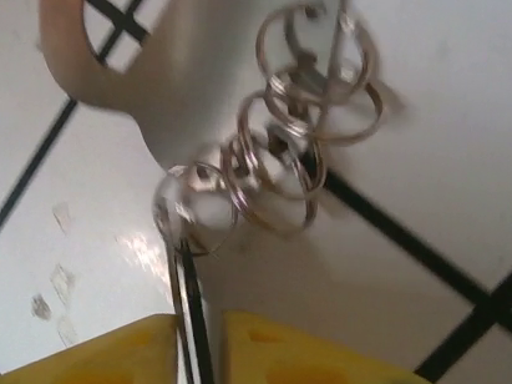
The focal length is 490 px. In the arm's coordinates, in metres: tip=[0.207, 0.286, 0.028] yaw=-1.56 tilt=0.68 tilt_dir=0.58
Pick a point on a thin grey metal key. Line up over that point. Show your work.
Thin grey metal key: pixel (187, 283)
Where the gripper would land: (222, 323)
Error right in the picture ≈ -0.009 m
Error up in the picture ≈ 0.008 m
Picture right, in the arm's axes = (cos(yaw), sin(yaw)) = (cos(-1.56), sin(-1.56)) = (0.011, -1.000)
Picture up, in the arm's axes = (-sin(yaw), cos(yaw)) = (1.000, 0.011)
Move = error right × picture right + error up × picture up = -0.009 × (0.011, -1.000) + 0.008 × (1.000, 0.011) = (0.008, 0.009) m
New position = tip + move = (0.207, 0.286) + (0.008, 0.009) = (0.215, 0.295) m
Length of the move = √(0.008² + 0.009²) = 0.012 m
Already lined up (within 0.02 m)? 0.012 < 0.02, so yes
